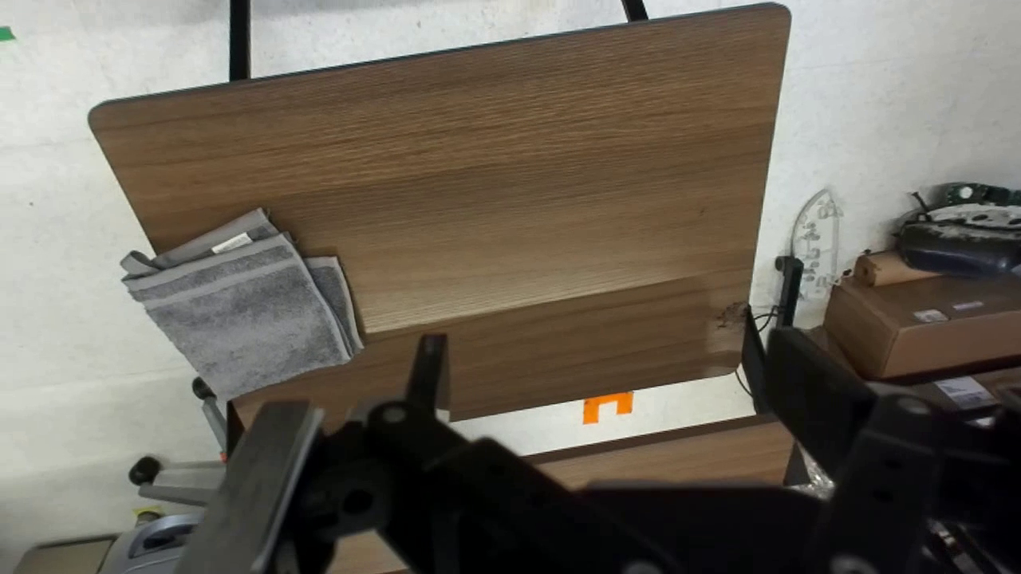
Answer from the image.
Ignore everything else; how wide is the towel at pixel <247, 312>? 18.3 centimetres
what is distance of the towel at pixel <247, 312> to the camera 57.9 centimetres
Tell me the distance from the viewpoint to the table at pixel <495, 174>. 55.0 centimetres
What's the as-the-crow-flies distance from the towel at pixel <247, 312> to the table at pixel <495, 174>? 28.0 centimetres
